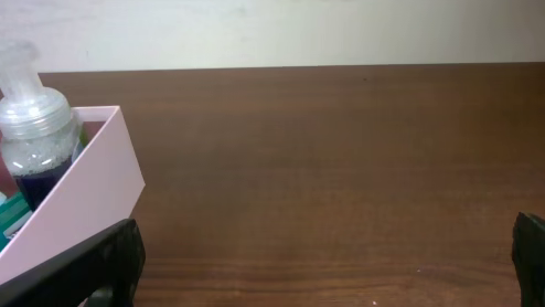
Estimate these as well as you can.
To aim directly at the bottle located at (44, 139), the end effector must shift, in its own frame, down.
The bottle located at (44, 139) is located 252 mm from the end effector's fingertips.
